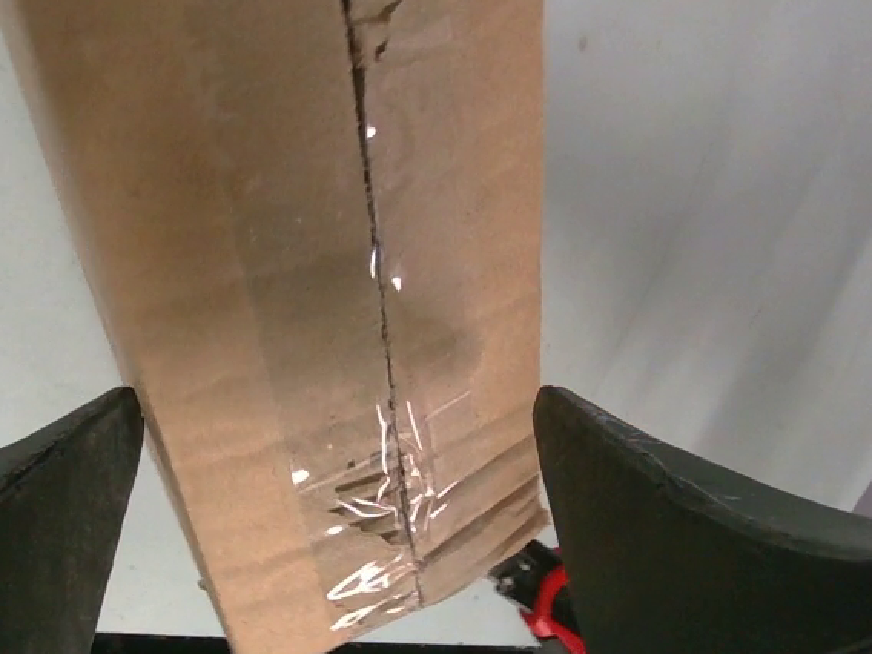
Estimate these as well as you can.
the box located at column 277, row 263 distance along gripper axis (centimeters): 1.6
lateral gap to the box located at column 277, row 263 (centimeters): 1.2 to the left
